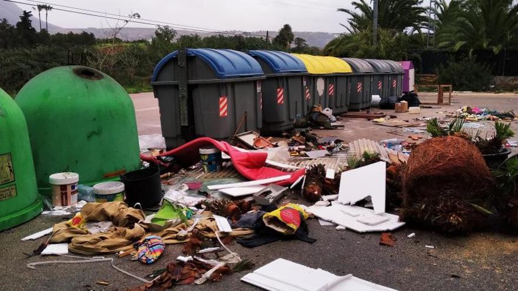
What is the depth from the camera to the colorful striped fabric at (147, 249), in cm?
362.5
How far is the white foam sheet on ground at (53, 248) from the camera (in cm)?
373.8
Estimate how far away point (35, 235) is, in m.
4.098
